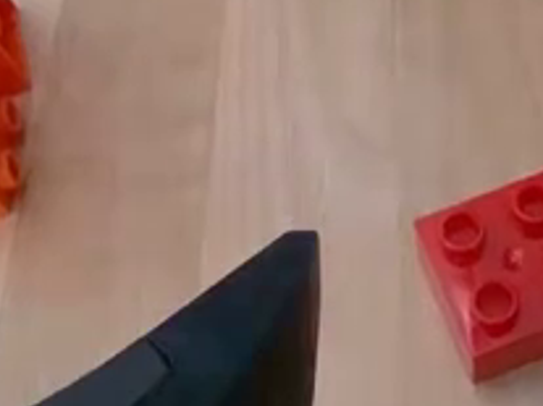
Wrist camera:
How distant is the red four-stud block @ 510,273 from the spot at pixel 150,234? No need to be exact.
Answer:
0.09 meters
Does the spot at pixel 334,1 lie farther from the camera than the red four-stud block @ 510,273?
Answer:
yes
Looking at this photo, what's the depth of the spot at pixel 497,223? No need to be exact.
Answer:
0.17 meters
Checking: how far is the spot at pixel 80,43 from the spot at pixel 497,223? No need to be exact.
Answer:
0.13 meters
